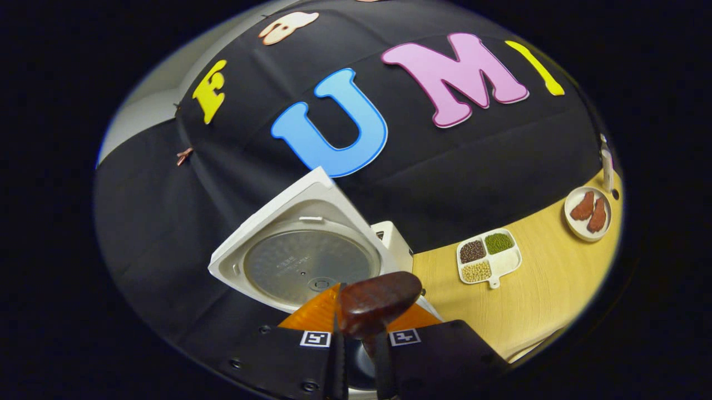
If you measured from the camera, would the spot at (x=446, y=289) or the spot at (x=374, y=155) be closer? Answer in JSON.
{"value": "spot at (x=446, y=289)"}
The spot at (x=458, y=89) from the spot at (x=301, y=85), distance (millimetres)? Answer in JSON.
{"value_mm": 417}
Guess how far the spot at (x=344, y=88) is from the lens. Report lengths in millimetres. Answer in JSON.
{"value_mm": 364}
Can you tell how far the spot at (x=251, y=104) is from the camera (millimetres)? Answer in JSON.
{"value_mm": 383}
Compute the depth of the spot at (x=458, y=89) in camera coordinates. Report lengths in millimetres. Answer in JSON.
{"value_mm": 301}
